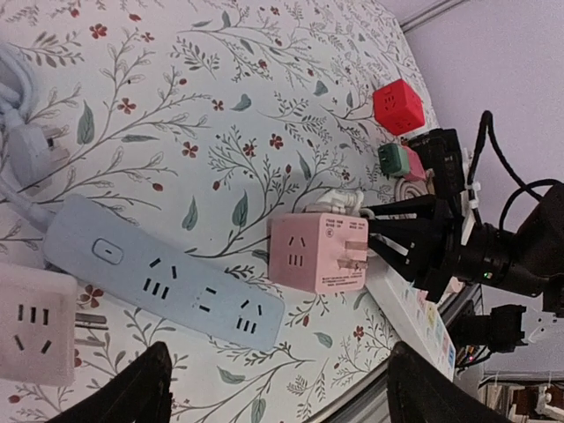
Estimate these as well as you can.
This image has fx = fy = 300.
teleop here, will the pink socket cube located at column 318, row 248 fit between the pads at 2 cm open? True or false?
False.

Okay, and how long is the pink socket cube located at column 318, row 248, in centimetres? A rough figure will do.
Around 8 cm long.

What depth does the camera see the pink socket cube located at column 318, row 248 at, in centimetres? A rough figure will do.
About 21 cm from the camera.

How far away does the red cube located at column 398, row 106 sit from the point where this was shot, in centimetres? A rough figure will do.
It's about 40 cm away.

